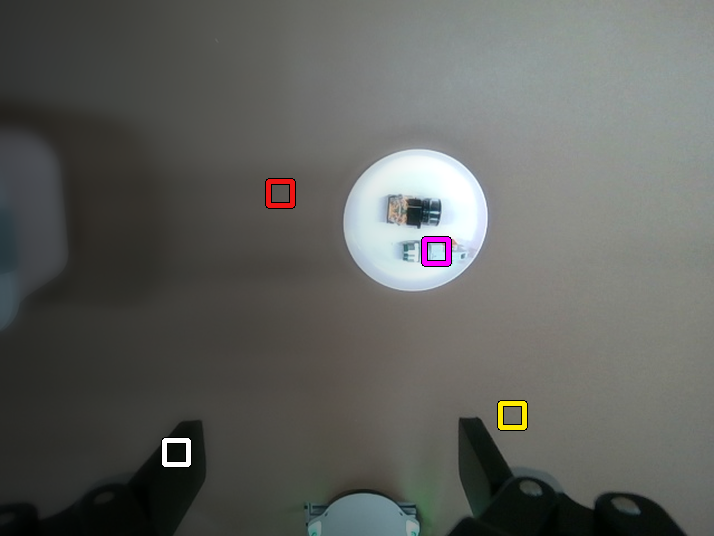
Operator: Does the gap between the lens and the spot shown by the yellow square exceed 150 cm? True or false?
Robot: false
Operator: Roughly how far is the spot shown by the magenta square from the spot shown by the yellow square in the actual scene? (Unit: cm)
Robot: 31.1 cm
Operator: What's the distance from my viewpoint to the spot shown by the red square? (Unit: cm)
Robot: 55.7 cm
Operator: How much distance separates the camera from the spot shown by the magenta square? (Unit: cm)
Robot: 54.8 cm
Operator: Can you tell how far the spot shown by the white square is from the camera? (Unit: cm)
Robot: 12.6 cm
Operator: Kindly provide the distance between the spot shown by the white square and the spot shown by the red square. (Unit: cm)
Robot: 45.9 cm
